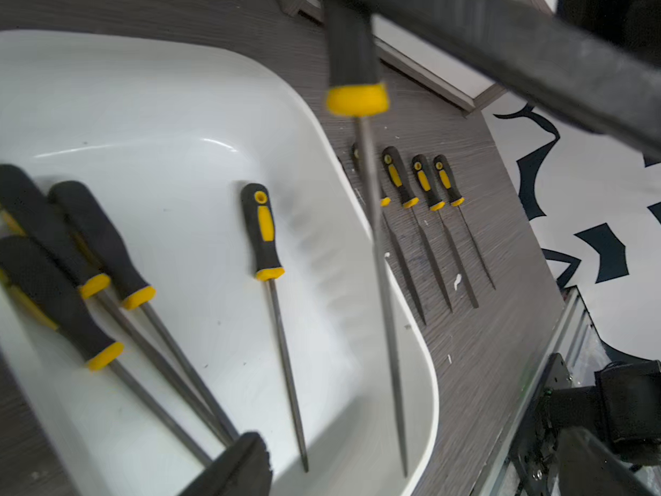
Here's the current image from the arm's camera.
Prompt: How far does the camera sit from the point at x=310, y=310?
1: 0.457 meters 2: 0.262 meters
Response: 2

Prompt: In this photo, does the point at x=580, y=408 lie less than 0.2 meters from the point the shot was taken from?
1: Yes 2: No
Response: 2

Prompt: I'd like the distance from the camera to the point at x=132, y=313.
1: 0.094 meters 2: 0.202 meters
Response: 2

